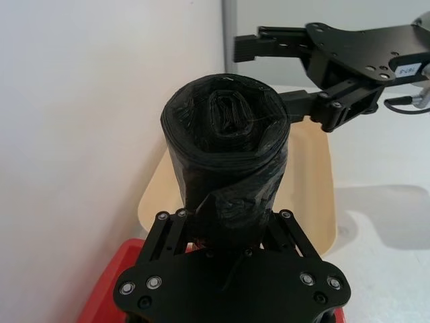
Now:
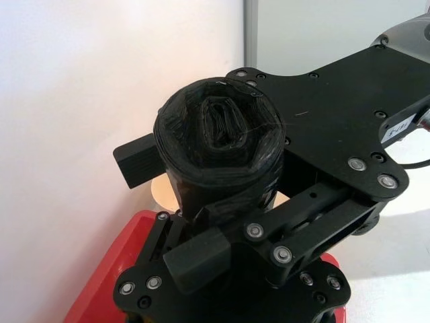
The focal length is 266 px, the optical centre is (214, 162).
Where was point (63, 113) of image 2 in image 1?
[37, 145]
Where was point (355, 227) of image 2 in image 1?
on the gripper
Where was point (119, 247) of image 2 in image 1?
[107, 283]
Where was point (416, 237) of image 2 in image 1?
[405, 246]
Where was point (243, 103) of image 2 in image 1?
moved
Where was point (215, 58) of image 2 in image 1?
[196, 68]
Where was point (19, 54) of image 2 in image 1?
out of view
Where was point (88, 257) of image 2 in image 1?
[72, 295]
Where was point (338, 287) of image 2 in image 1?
on the gripper
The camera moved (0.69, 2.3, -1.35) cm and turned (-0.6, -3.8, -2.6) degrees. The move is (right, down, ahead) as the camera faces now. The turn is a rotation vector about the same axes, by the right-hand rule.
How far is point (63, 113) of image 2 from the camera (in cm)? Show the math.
Match in image 1: (37, 145)
Lens distortion: small
With the camera's turn undone = (37, 145) rotated by (0.6, 3.8, 2.6) degrees = (62, 136)
Disparity in y = 136 - 113 = 23 px
Pixels from centre = 136 - 162 = -26 px
Depth = (focal length * move down - pixels from centre * move ahead) / disparity = (266 * 2.3 - (-26) * (-1.35)) / 23 = (611.8 - 35.1) / 23 = 576.7 / 23 = 25.1 cm
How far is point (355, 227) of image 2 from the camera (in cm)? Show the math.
Match in image 1: it moves with the camera, so can't triangulate
Depth ≈ 9.2 cm
